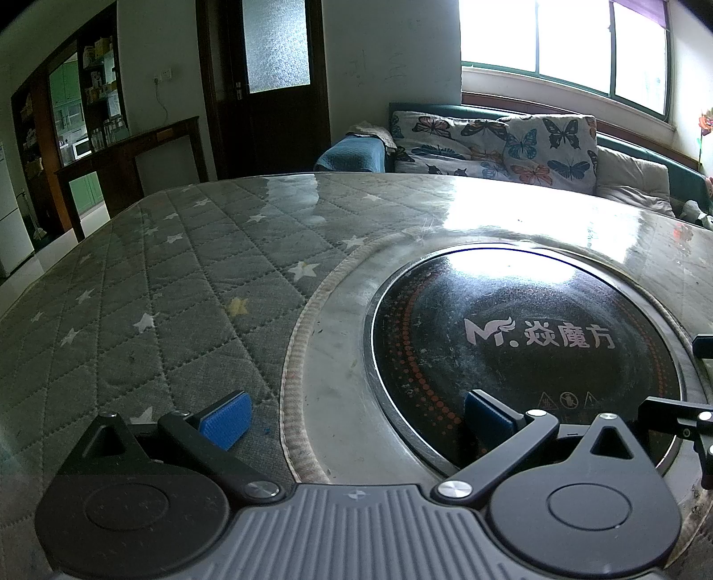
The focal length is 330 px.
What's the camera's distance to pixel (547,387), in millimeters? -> 164 mm
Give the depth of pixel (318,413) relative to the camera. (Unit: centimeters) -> 16.1 cm
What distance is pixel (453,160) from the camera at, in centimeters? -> 147.4 cm
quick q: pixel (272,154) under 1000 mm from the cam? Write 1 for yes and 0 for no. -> 0
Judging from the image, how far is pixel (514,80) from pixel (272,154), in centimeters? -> 192.9 cm
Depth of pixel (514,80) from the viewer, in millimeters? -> 1831 mm
